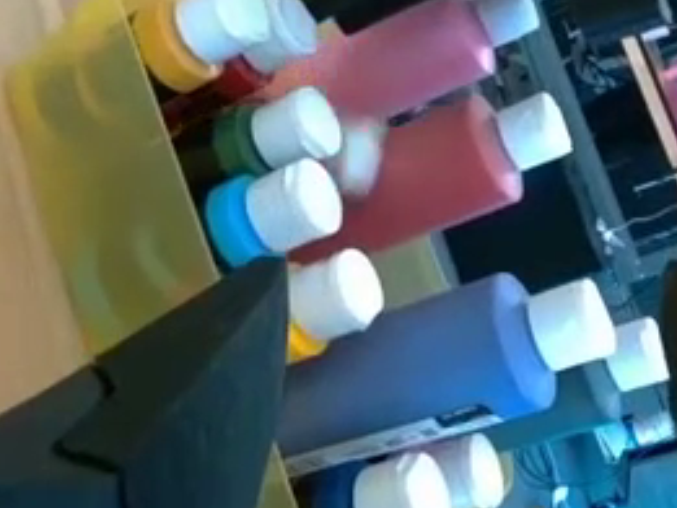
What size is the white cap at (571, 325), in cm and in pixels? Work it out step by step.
True span ~ 2.7 cm
Edge pixels: (533, 339), (607, 314)
Span in the image = sqrt((607 - 533)**2 + (339 - 314)**2) = 78 px
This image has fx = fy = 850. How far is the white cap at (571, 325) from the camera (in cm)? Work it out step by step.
Distance from the camera = focal length * true span / span in the image = 850 * 2.7 / 78 = 29.4 cm
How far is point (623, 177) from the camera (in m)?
2.987
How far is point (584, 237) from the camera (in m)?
2.754
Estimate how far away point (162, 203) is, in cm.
27.9
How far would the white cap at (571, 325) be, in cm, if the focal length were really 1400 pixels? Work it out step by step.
Distance from the camera = focal length * true span / span in the image = 1400 * 2.7 / 78 = 48.5 cm
